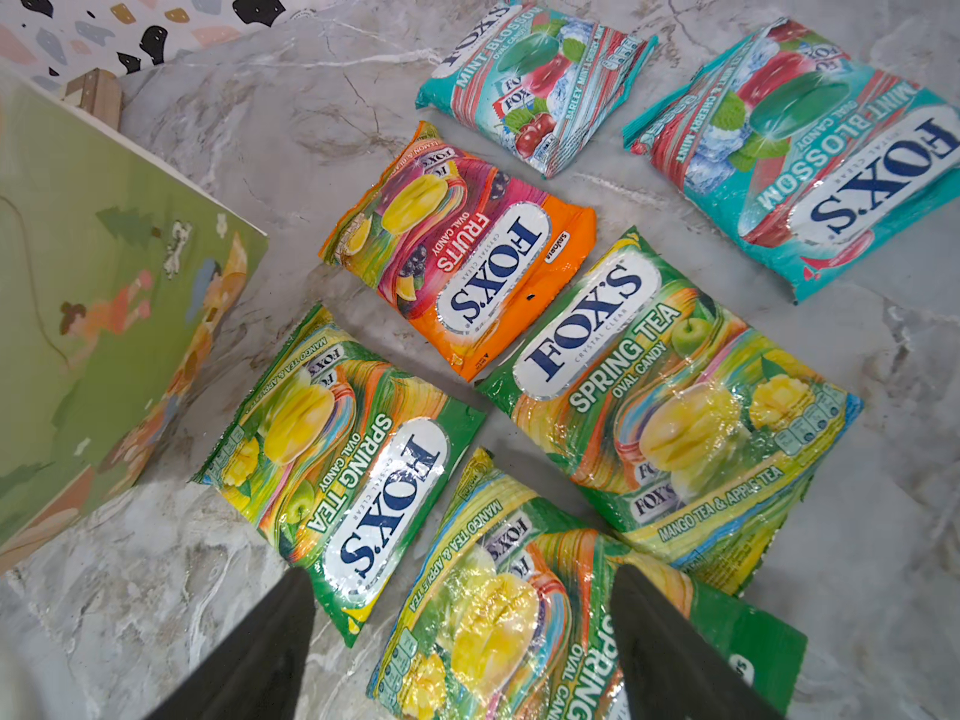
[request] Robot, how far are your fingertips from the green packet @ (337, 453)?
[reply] Approximately 16.4 centimetres.
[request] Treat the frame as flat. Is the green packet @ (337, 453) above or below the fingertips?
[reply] Above.
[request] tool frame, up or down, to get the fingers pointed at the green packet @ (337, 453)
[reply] Down.
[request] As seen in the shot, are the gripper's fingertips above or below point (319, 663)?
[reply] Above.
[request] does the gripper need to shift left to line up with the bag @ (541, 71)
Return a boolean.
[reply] False
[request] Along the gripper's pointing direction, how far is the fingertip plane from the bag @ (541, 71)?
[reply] Approximately 28.6 centimetres.
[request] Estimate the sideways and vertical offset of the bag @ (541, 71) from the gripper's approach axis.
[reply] Right 6.1 centimetres and up 12.9 centimetres.
